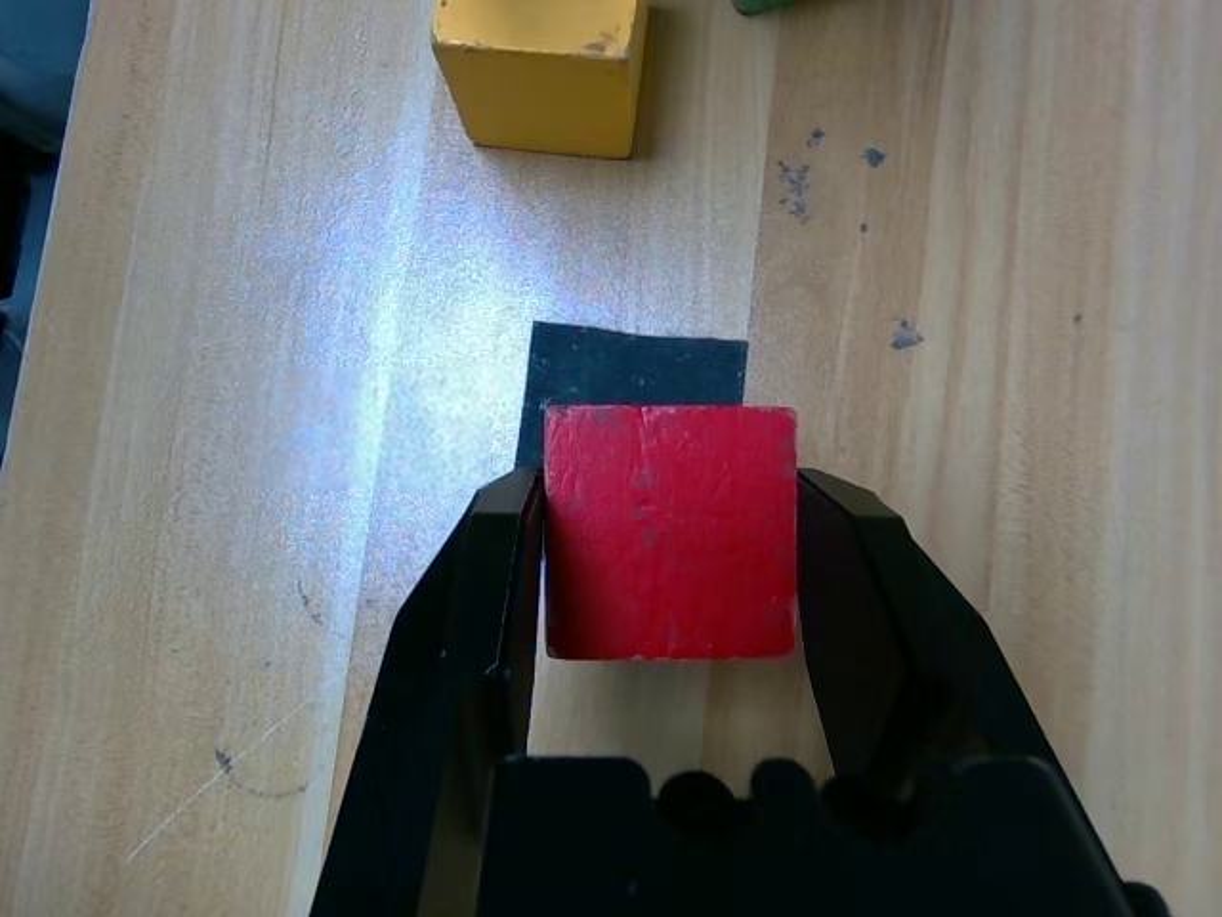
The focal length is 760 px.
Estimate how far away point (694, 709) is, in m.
0.16
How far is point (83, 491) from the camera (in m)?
0.17
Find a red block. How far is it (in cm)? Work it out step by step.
Pixel: (671, 530)
Endpoints: (671, 405), (671, 660)
Size in the image = 660 - 405 = 255 px
Actual size: about 4.1 cm
Distance from the camera = focal length * actual size / size in the image = 760 * 4.1 / 255 = 12.2 cm
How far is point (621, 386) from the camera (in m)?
0.17
